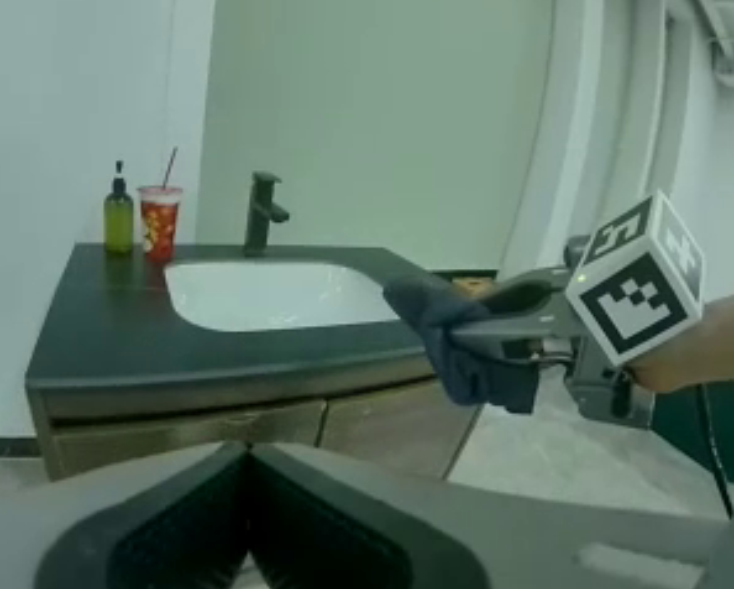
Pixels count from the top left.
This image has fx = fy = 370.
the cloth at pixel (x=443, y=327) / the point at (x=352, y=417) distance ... 29.5 centimeters.
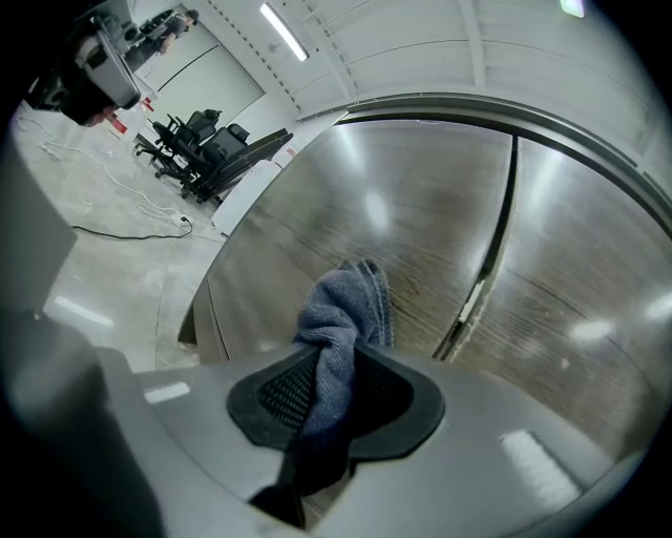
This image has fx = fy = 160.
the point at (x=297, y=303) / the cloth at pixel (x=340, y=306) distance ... 5.7 centimeters.
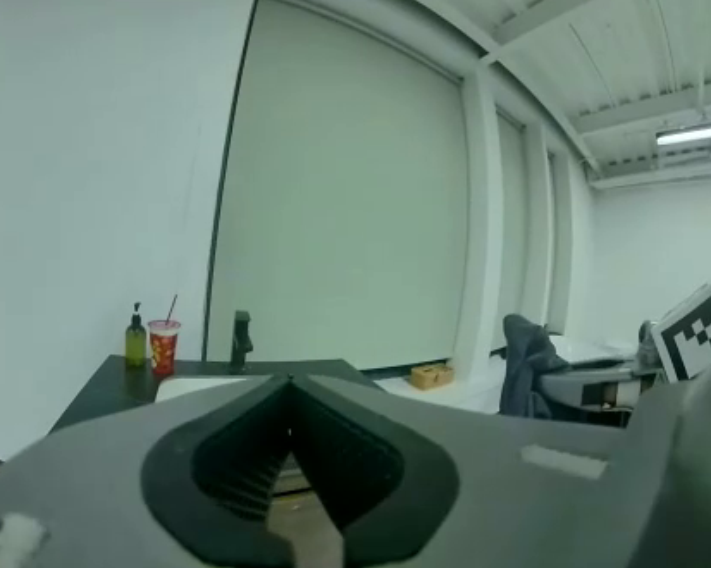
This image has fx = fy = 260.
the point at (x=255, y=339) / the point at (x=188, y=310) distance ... 39.5 centimeters.
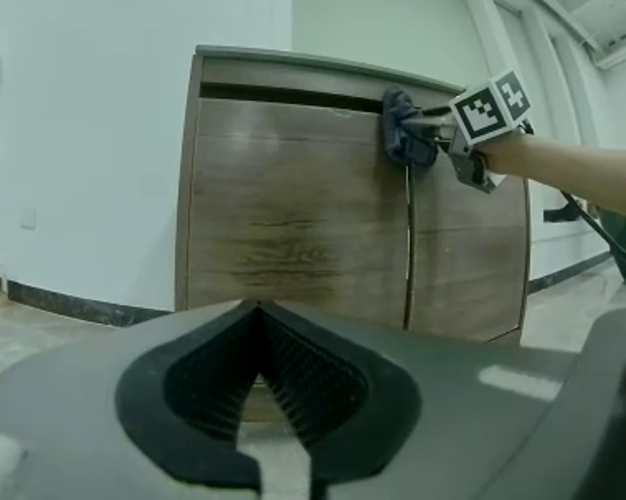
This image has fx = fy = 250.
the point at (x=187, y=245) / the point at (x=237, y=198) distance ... 9.8 centimeters.
